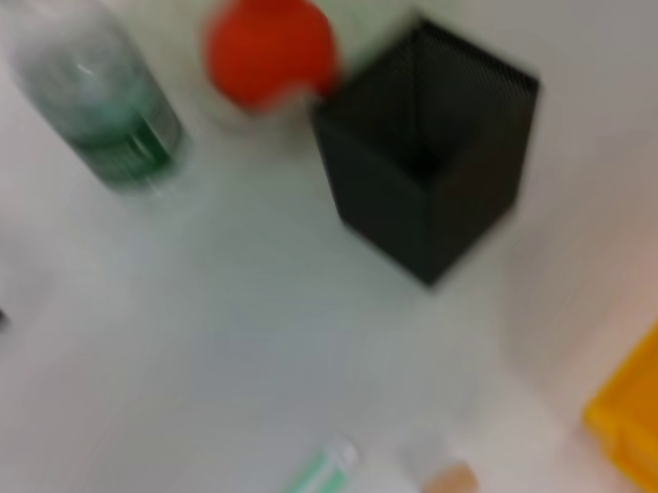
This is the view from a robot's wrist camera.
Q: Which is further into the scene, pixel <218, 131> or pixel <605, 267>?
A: pixel <218, 131>
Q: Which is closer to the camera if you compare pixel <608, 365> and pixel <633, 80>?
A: pixel <608, 365>
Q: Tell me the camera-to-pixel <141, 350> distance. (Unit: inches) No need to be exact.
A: 13
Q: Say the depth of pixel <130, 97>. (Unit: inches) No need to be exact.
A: 13
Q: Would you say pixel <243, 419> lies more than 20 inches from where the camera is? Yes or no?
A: No.
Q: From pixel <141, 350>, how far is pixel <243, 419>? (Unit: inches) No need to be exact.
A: 3
